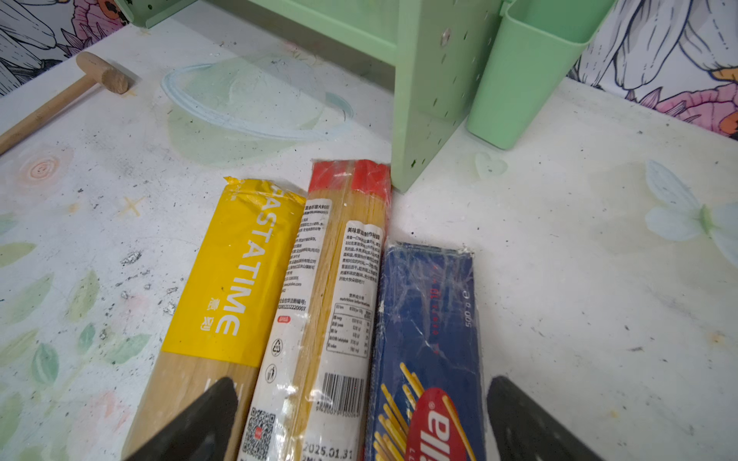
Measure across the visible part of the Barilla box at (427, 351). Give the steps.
Real size ≈ 6.7 cm
Edge pixels: (374, 351), (479, 351)
Size in pixels = 479 − 374 = 105 px
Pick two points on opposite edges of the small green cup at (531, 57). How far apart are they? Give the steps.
Real size ≈ 5.8 cm
Edge pixels: (497, 33), (561, 79)
Size in pixels = √((561 − 497)² + (79 − 33)²) = 79 px
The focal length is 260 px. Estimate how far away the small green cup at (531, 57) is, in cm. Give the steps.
Distance from the camera = focal length × real size ÷ size in pixels = 260 × 5.8 ÷ 79 = 19.1 cm
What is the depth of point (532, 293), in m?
0.21
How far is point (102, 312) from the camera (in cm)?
22.5
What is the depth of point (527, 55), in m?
0.19
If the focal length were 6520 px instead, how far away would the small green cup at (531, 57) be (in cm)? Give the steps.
Distance from the camera = focal length × real size ÷ size in pixels = 6520 × 5.8 ÷ 79 = 478.7 cm
